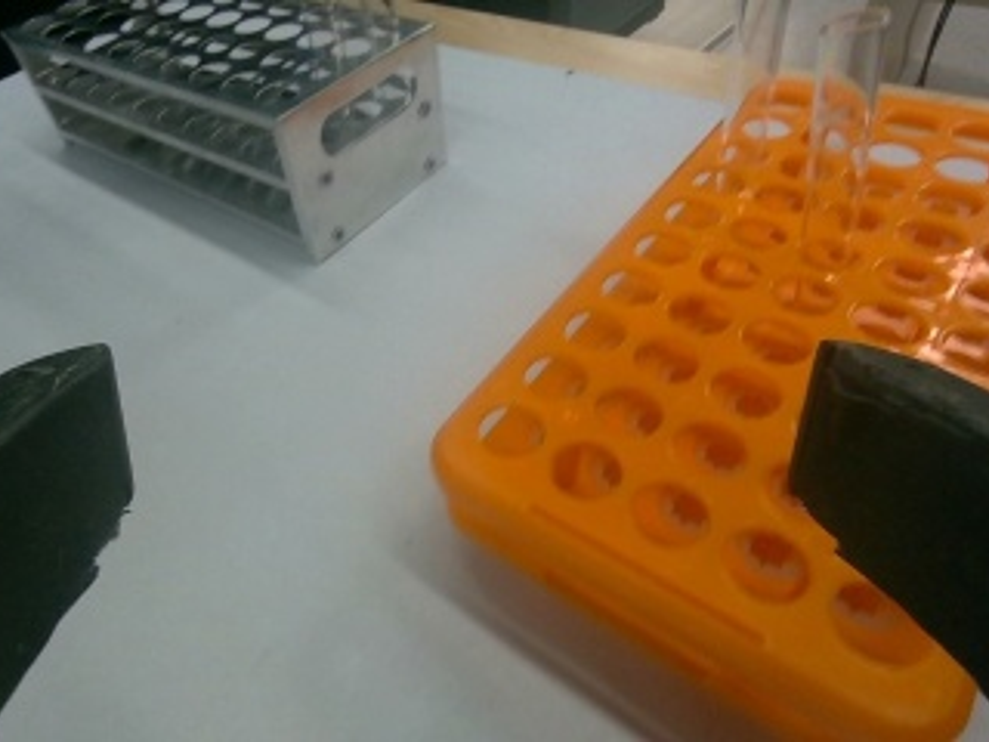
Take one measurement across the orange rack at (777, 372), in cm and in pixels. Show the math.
Actual size: about 15.8 cm
Edge pixels: (677, 666), (840, 89)
Apparent size = sqrt((840 - 677)^2 + (666 - 89)^2) = 600 px
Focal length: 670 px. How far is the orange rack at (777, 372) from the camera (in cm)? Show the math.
Distance from the camera = focal length * actual size / apparent size = 670 * 15.8 / 600 = 17.6 cm
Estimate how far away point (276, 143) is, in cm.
27.5
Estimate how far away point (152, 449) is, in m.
0.255
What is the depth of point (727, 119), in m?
0.266
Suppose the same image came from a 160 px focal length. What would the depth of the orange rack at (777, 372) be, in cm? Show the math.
Distance from the camera = focal length * actual size / apparent size = 160 * 15.8 / 600 = 4.2 cm
